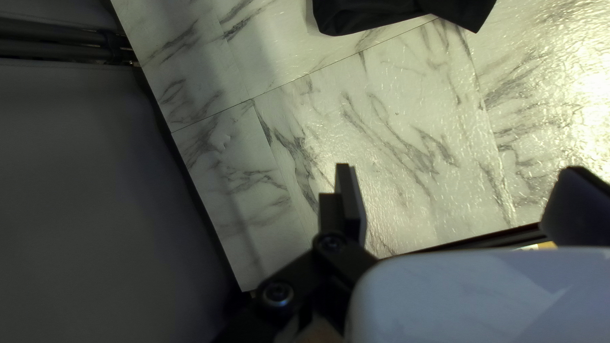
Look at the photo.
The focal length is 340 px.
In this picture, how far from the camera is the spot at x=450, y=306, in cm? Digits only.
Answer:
6.6
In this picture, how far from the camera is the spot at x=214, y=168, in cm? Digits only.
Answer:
57.2
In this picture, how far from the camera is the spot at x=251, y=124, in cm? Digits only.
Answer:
53.7
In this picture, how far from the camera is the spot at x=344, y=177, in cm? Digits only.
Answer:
12.8
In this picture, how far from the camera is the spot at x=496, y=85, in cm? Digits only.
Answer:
44.5
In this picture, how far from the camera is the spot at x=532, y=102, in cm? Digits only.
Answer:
44.0
